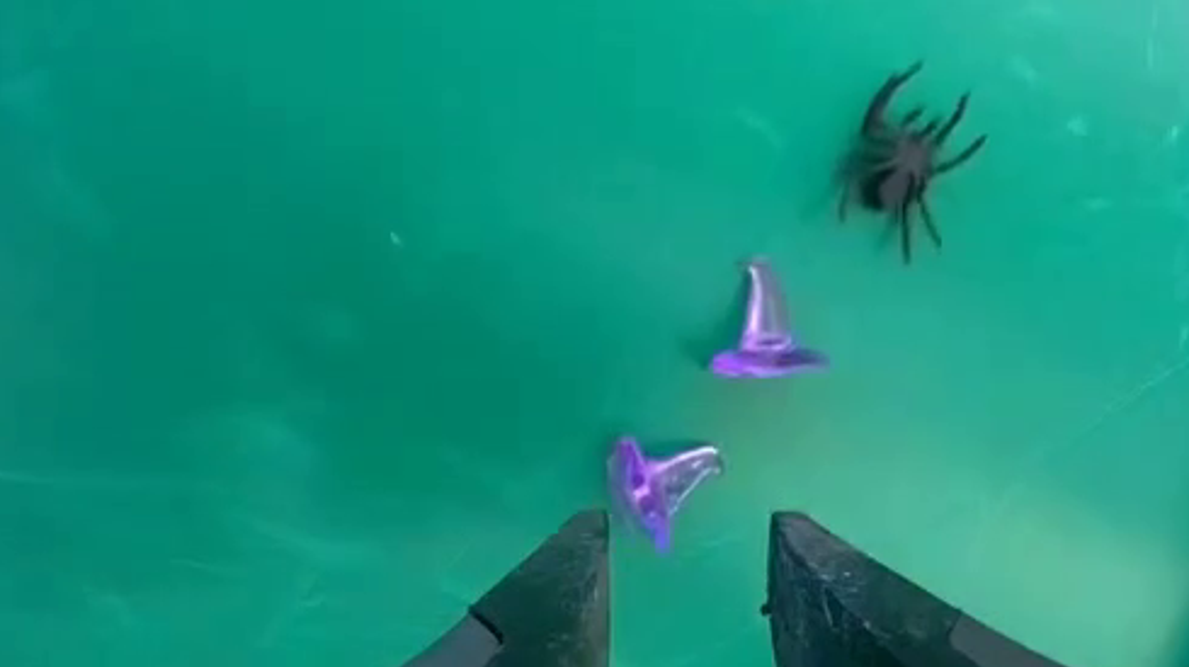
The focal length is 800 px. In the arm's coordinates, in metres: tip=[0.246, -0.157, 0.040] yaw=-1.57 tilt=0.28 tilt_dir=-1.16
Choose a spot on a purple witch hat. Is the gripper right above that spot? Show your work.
Purple witch hat: pixel (649, 483)
Where the gripper would land: (624, 459)
Error right in the picture ≈ 0.005 m
Error up in the picture ≈ -0.006 m
Picture right, in the arm's axes = (cos(yaw), sin(yaw)) = (cos(-1.57), sin(-1.57)) = (0.001, -1.000)
Picture up, in the arm's axes = (-sin(yaw), cos(yaw)) = (1.000, 0.001)
Move = error right × picture right + error up × picture up = 0.005 × (0.001, -1.000) + (-0.006) × (1.000, 0.001) = (-0.006, -0.005) m
New position = tip + move = (0.246, -0.157) + (-0.006, -0.005) = (0.240, -0.162) m
Distance to move = √((-0.006)² + (-0.005)²) = 0.008 m
Lined up (within 0.02 m)? 0.008 < 0.02, so yes
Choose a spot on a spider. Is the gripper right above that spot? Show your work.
Spider: pixel (891, 168)
Where the gripper would land: (624, 459)
Error right in the picture ≈ 0.054 m
Error up in the picture ≈ 0.055 m
Picture right, in the arm's axes = (cos(yaw), sin(yaw)) = (cos(-1.57), sin(-1.57)) = (0.001, -1.000)
Picture up, in the arm's axes = (-sin(yaw), cos(yaw)) = (1.000, 0.001)
Move = error right × picture right + error up × picture up = 0.054 × (0.001, -1.000) + 0.055 × (1.000, 0.001) = (0.055, -0.054) m
New position = tip + move = (0.246, -0.157) + (0.055, -0.054) = (0.301, -0.211) m
Distance to move = √(0.055² + (-0.054)²) = 0.077 m
Lined up (within 0.02 m)? 0.077 ≥ 0.02, so no
